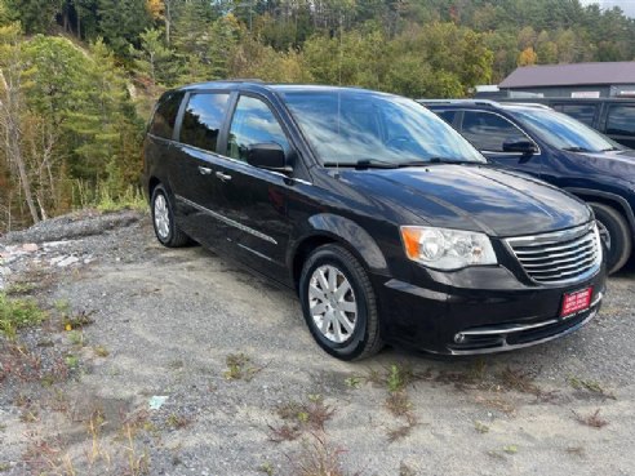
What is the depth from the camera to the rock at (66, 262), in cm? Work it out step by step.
Opposite edges: (56, 265), (78, 258)
Physical size parallel to the image plane ≈ 25.1 cm
Size in the image = √((78 - 56)² + (265 - 258)²) = 23 px
Focal length ≈ 550 px
Distance = focal length · physical size / size in the image = 550 · 25.1 / 23 = 600.2 cm
